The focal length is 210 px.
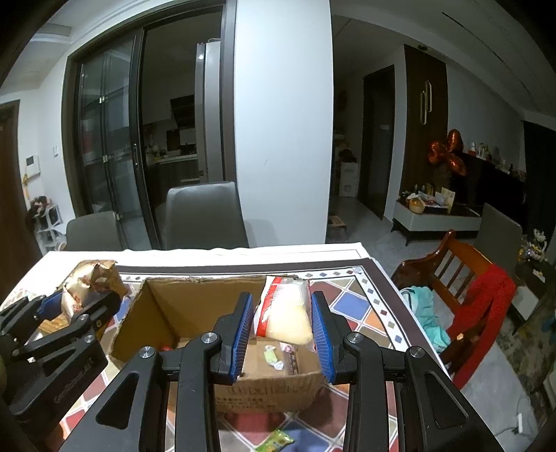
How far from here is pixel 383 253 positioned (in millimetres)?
1931

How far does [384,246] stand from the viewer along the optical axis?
2.059 m

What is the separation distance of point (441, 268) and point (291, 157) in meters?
1.655

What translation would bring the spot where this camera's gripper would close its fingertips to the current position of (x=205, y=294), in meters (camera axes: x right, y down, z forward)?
(-0.110, 0.042, 0.160)

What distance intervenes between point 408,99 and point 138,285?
8.741 ft

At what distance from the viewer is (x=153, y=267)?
1.815ft

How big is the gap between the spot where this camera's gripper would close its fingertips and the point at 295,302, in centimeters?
1.7

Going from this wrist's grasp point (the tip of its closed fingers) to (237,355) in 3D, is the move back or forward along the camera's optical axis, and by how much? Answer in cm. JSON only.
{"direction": "back", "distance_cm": 5.9}

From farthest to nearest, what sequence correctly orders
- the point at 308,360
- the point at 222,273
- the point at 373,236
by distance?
the point at 373,236, the point at 222,273, the point at 308,360

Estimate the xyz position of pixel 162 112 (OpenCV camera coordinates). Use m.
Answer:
(-1.956, -2.097, 2.674)

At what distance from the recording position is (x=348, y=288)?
19.02 inches

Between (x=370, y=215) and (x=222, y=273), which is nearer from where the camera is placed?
(x=222, y=273)

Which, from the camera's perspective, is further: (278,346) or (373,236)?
(373,236)

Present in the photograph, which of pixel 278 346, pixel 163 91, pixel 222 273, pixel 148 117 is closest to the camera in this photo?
pixel 278 346

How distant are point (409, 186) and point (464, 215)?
2.853ft

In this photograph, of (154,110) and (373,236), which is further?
(154,110)

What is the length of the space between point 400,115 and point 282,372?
104.09 inches

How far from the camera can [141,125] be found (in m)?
1.153

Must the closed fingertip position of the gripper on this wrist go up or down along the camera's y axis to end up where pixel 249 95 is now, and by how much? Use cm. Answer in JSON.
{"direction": "up", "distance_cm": 87.4}

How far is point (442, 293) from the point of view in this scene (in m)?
0.585

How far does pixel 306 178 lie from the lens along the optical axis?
1.317 meters

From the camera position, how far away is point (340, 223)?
1.988 meters

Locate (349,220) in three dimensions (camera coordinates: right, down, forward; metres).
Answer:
(0.867, -0.246, 2.644)

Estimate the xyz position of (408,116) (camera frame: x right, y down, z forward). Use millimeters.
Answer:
(1382, -1333, 1734)

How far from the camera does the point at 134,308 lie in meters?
0.227

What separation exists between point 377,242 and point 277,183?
1.392 metres

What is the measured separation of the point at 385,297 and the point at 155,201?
3.497 metres
